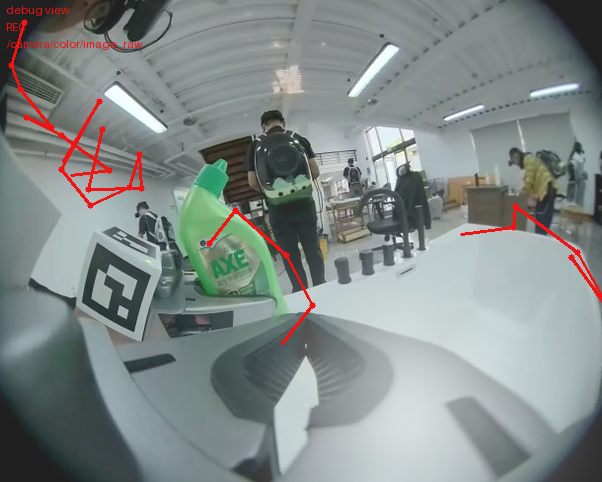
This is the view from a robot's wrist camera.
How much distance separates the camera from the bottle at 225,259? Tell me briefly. About 0.15 m.
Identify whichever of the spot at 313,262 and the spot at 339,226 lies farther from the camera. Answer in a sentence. It's the spot at 339,226.
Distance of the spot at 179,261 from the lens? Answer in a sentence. I'd say 0.14 m.
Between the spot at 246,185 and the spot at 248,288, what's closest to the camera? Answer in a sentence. The nearer one is the spot at 248,288.
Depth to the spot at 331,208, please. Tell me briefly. Depth: 2.98 m.
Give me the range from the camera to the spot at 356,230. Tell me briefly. 2.80 m from the camera.
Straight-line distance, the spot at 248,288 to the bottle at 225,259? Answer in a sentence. It comes to 0.04 m.
